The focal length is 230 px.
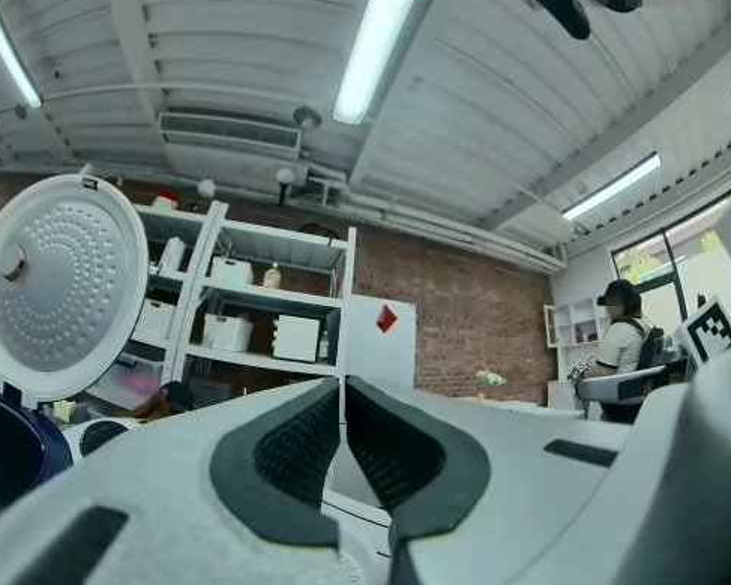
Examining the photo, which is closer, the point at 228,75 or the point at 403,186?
the point at 228,75

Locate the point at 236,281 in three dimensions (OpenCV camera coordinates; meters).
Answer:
(-0.796, -0.057, 1.269)

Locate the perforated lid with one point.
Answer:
(54,279)

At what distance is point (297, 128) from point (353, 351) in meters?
1.85

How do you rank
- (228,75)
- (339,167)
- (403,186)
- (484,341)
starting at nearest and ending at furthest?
(228,75) < (339,167) < (403,186) < (484,341)

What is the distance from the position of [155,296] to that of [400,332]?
203.0 cm

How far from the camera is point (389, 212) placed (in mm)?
2211

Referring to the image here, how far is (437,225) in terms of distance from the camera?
94.93 inches

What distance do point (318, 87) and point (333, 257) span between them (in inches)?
51.68

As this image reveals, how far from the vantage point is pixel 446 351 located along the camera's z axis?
2.40 meters

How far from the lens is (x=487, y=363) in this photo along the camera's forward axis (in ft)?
8.41

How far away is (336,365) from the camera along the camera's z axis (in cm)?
134.2

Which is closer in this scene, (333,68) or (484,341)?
(333,68)

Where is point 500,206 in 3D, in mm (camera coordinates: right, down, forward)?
(1703, -1025, 2530)

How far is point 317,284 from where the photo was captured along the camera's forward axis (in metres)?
2.06

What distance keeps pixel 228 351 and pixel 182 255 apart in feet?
2.56

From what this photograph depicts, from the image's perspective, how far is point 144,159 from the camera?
5.187ft

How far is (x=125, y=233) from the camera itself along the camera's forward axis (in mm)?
163
